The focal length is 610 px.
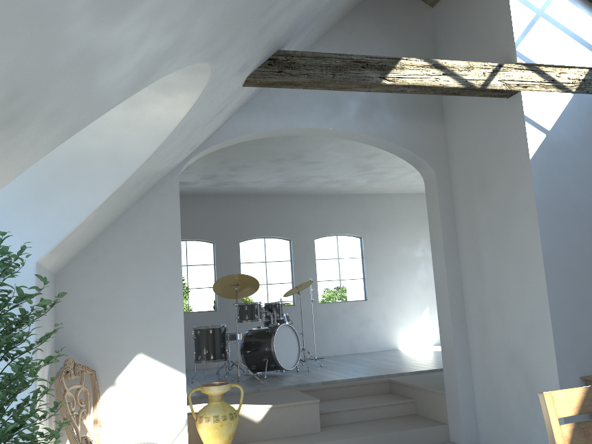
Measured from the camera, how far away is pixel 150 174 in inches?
183

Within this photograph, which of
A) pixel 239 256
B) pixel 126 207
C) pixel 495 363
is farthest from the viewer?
pixel 239 256

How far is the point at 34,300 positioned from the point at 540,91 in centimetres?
427

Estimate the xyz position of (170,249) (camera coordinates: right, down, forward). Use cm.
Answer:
(-109, 24, 535)

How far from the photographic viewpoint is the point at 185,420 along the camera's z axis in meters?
5.18

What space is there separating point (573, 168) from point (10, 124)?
4597 mm

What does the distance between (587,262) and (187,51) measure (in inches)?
153

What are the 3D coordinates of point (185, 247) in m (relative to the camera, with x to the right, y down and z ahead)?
(-1.90, 0.44, 10.63)

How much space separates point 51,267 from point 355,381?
417cm

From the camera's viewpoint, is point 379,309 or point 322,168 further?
point 379,309

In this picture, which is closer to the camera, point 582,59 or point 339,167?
point 582,59

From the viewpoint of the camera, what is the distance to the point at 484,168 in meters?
5.64

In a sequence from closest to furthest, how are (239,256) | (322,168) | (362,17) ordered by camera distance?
(362,17) < (322,168) < (239,256)

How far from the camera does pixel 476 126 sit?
574cm

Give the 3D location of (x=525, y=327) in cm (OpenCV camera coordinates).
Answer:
(194, 89, 513)

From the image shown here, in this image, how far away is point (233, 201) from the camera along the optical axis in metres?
10.9

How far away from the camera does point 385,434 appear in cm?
590

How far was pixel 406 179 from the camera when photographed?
1041cm

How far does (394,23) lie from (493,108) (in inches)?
61.1

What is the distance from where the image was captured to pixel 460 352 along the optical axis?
19.5ft

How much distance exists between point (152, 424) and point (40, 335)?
1.49 m

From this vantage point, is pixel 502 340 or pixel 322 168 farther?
pixel 322 168

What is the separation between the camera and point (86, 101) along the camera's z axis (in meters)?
2.15
